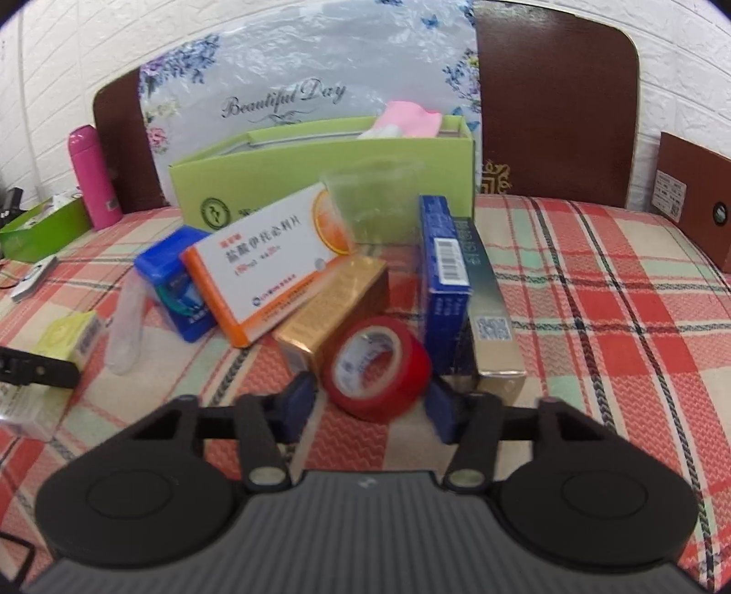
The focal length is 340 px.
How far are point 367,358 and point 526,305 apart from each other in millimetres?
127

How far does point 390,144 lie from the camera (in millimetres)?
224

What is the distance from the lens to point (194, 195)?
0.937 feet

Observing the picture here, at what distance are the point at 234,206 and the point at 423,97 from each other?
0.24 meters

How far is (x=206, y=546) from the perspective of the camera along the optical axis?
0.04 meters

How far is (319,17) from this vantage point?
29.6 centimetres

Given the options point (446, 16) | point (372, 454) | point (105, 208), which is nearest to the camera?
point (372, 454)

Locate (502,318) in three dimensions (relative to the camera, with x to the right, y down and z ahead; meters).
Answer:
(0.063, 0.011, 0.147)

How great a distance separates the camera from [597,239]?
264 mm

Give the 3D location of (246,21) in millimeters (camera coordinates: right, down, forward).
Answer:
(-155, -354, 311)

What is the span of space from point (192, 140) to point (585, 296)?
1.680 ft

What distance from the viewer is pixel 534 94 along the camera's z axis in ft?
0.99

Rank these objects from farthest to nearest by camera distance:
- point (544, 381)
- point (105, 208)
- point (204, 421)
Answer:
point (105, 208)
point (544, 381)
point (204, 421)

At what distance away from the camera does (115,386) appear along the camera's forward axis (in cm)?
17.3

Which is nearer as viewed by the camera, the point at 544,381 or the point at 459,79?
the point at 544,381

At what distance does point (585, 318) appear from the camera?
19.1 cm

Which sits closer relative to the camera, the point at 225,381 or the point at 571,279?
the point at 225,381

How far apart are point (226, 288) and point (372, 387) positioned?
0.10 m

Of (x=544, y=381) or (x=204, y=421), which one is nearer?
(x=204, y=421)

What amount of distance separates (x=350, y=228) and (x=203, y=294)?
111 millimetres

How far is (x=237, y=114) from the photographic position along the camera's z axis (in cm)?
38.3

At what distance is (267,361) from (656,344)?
25.0cm

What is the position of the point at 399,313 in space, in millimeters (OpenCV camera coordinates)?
(21, 11, 213)
